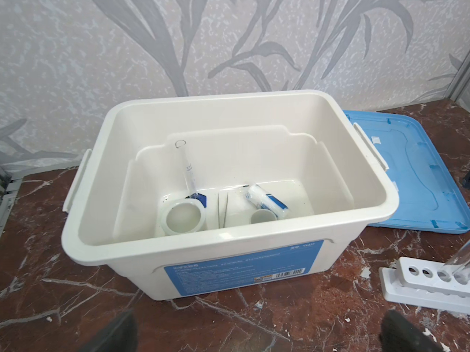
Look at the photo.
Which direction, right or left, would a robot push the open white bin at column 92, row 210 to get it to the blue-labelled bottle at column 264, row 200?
right

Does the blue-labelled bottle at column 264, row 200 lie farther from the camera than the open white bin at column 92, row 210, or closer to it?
farther

